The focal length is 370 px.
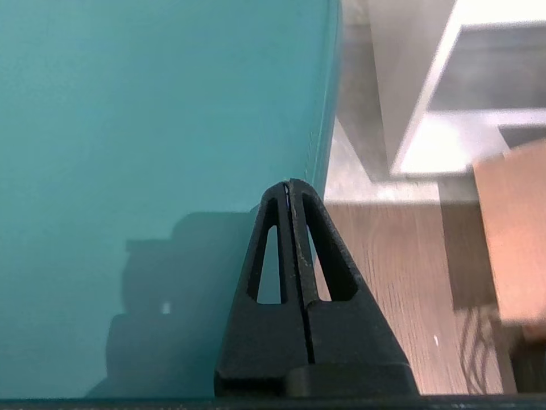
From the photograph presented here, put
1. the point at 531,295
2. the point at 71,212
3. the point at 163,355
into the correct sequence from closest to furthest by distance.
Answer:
the point at 163,355 < the point at 71,212 < the point at 531,295

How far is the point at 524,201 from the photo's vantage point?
2.077ft

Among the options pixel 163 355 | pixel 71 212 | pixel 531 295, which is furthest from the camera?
pixel 531 295

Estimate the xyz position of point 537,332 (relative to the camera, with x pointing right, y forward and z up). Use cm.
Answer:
(46.7, 65.1, -22.6)

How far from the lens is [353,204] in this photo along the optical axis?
84.8 cm

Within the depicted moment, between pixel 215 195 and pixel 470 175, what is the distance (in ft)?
2.663

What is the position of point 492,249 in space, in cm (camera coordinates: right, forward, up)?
(38.0, 63.7, -7.6)

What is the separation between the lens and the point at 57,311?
0.175 metres

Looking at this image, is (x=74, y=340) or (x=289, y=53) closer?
(x=74, y=340)

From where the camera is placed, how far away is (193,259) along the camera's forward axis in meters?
0.181

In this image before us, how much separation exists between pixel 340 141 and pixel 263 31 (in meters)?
0.707

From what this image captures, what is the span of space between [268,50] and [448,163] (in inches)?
25.25

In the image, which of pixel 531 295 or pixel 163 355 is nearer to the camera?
pixel 163 355

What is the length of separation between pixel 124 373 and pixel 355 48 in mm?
1079

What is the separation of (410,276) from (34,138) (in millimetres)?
718

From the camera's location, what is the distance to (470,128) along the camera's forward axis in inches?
31.17

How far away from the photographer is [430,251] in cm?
78.4

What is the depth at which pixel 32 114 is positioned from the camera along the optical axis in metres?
0.227

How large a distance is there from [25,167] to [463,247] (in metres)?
0.800

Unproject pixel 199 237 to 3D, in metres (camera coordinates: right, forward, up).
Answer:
(-0.038, 0.186, -0.017)

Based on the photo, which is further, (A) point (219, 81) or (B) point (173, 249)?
(A) point (219, 81)

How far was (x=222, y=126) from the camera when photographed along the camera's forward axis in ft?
0.711

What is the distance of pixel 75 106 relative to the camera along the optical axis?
228 mm
